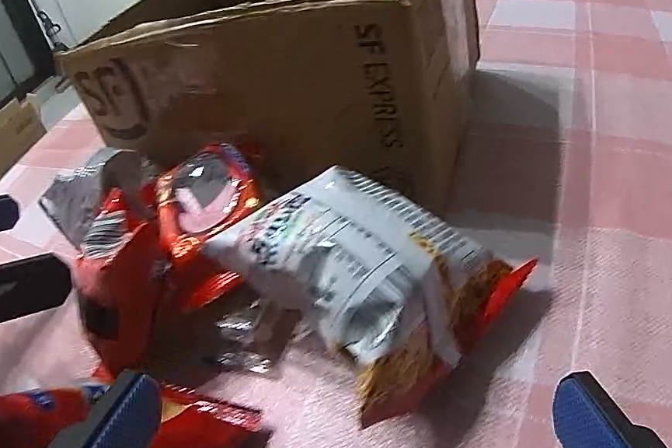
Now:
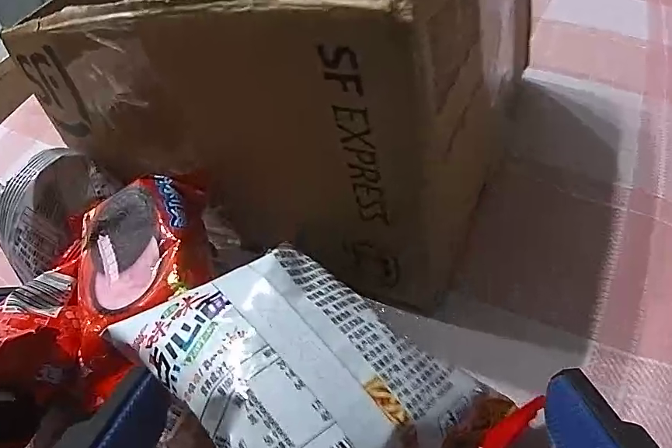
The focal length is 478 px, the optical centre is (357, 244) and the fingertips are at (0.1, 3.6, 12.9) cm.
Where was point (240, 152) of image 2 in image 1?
[291, 114]
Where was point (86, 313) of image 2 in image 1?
[175, 242]
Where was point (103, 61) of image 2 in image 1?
[176, 62]
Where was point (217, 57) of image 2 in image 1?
[282, 44]
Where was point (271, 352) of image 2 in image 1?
[344, 219]
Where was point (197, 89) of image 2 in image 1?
[262, 70]
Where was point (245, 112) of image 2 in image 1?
[299, 80]
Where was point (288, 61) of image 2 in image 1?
[333, 39]
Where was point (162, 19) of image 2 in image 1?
[241, 21]
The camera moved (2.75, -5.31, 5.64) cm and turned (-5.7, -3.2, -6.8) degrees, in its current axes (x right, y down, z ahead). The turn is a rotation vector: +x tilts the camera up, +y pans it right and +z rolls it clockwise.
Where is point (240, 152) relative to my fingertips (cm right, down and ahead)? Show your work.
In image 1: (291, 114)
Lens distortion: small
Without the rotation = (291, 114) rotated by (5.7, 3.2, 6.8) degrees = (335, 57)
Disparity in x = 335 - 240 = 95 px
Pixels from centre = 335 - 357 = -22 px
Depth = (focal length * move right - pixels from centre * move ahead) / disparity = (478 * 2.75 - (-22) * 5.64) / 95 = (1314.5 - (-124.08)) / 95 = 1438.58 / 95 = 15.1 cm
Right of the camera = (x - centre x) * depth / focal length = (240 - 357) * 15.1 / 478 = -3.7 cm
Down from the camera = (y - centre y) * depth / focal length = (152 - 244) * 15.1 / 478 = -2.9 cm
From the fingertips = (right, down, depth) - fingertips = (-3.7, -2.9, 15.1) - (0.1, 3.6, 12.9) = (-3.8, -6.5, 2.2) cm
Is that point where the fingertips would close? no
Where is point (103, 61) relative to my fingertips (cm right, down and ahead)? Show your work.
In image 1: (176, 62)
Lens distortion: too large to triangulate
Estimated depth ~ 14.5 cm
Right of the camera ~ -9.1 cm
Down from the camera ~ -6.6 cm
From the fingertips = (right, down, depth) - fingertips = (-9.1, -6.6, 14.5) - (0.1, 3.6, 12.9) = (-9.2, -10.2, 1.6) cm
Is that point where the fingertips would close? no
